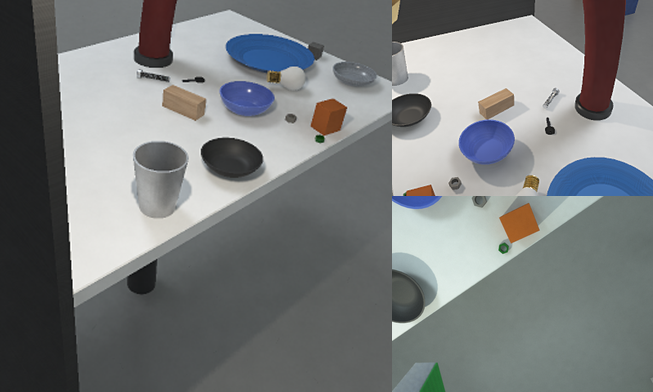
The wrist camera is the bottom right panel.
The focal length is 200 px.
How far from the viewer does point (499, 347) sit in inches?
54.61

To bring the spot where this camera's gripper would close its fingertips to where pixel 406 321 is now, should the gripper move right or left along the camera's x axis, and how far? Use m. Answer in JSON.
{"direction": "left", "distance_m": 0.231}

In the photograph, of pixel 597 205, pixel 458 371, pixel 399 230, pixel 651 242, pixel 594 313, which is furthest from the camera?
pixel 458 371

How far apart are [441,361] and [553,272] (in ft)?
3.339

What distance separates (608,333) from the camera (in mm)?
1335

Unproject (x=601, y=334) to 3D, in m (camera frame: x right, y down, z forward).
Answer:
(0.528, 0.269, 1.337)

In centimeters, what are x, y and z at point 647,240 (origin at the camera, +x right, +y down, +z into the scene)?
(67.1, -28.8, 108.1)

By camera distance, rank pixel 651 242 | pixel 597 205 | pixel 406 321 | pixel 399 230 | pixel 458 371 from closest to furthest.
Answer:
pixel 399 230
pixel 406 321
pixel 597 205
pixel 651 242
pixel 458 371

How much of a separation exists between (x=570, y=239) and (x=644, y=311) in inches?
26.75

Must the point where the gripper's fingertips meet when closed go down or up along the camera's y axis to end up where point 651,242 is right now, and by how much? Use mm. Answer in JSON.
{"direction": "up", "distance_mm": 316}

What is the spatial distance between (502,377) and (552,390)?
40.5cm

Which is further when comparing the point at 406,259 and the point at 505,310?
the point at 505,310

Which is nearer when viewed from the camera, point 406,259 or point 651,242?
point 406,259

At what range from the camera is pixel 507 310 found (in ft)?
4.151

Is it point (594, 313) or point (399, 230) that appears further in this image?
point (594, 313)

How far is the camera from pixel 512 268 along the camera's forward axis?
1.153m

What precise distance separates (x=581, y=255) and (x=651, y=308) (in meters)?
0.578

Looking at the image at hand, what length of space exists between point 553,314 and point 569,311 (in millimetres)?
100

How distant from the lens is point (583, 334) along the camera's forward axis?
1.338m

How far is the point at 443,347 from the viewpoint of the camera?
1393 millimetres

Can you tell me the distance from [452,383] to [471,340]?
448mm

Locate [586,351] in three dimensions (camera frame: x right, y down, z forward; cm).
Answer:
(44.3, 40.0, 139.7)

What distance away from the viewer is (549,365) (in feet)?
4.769

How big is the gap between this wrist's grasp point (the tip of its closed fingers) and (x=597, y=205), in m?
1.102

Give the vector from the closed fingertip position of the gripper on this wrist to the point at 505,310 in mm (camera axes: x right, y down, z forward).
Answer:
(-122, 65, 1176)

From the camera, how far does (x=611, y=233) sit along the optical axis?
106.6 cm

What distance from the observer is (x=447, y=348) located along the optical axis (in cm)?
139.4
